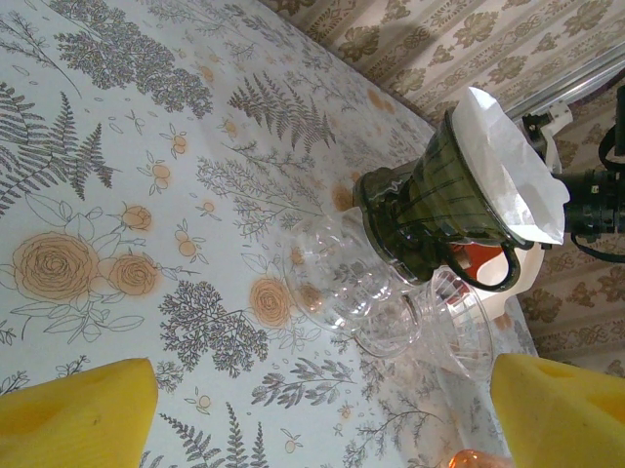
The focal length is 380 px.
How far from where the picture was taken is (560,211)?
24.2cm

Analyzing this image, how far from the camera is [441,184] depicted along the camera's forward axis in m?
0.224

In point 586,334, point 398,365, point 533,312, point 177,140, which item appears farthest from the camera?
point 533,312

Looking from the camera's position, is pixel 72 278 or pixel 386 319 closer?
pixel 72 278

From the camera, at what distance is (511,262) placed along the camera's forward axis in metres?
0.227

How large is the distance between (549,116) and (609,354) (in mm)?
515

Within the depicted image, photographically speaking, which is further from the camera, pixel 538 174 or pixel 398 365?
pixel 398 365

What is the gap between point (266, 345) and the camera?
0.283 m

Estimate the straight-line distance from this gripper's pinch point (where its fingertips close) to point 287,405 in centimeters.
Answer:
20.4

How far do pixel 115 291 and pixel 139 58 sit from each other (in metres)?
0.196

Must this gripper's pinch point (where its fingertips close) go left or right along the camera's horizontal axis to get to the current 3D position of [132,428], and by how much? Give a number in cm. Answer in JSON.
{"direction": "left", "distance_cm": 4.3}

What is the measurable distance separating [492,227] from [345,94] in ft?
1.278

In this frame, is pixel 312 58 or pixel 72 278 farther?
pixel 312 58

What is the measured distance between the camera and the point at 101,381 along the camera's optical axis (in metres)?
0.078

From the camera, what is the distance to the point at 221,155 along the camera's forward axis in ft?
1.073

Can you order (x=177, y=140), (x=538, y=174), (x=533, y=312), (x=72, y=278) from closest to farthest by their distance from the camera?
(x=72, y=278)
(x=538, y=174)
(x=177, y=140)
(x=533, y=312)

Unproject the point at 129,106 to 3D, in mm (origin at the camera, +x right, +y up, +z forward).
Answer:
(-139, 95, 281)

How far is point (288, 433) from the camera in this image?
267 mm

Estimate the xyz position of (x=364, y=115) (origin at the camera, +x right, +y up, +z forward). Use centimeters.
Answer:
(7.2, 17.7, 56.4)

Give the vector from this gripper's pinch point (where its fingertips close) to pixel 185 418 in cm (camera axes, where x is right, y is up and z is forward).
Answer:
(-7.9, -7.4, 12.9)

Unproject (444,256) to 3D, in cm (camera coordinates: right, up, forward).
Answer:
(8.8, -1.5, 26.0)

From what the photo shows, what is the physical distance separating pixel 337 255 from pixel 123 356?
0.719 ft

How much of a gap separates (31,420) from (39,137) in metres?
0.213

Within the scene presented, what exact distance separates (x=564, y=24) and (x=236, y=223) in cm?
69.1

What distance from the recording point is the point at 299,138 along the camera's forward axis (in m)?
0.421

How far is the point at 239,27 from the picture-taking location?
0.425 metres

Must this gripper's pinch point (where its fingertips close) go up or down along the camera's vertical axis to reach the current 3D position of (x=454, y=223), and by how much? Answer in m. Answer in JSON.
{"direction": "up", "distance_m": 0.041}
